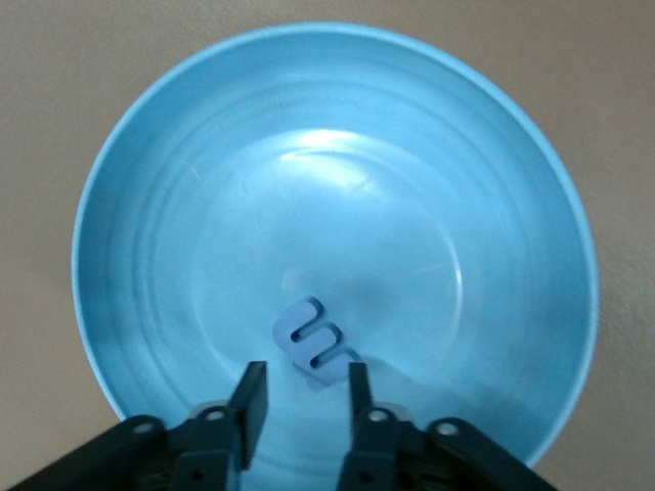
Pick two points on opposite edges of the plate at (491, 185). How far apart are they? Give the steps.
Real span ≈ 19.1 cm
Edges: (73, 286), (586, 222)
Span in pixels = √((586 − 73)² + (286 − 222)²) = 517 px
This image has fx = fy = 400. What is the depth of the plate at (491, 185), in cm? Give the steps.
Depth = focal length × real span / span in pixels = 400 × 19.1 / 517 = 14.8 cm
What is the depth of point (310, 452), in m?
0.177
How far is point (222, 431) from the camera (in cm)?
10.9
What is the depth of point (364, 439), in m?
0.104
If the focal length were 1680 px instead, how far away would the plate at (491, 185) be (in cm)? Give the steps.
Depth = focal length × real span / span in pixels = 1680 × 19.1 / 517 = 62.1 cm
